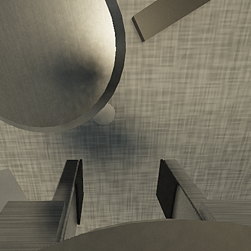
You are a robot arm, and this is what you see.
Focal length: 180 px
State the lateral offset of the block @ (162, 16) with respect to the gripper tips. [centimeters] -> About 4.3cm right.
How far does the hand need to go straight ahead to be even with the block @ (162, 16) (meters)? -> Estimated 0.102m.
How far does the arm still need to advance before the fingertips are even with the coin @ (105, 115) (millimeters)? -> I'd say 114mm.
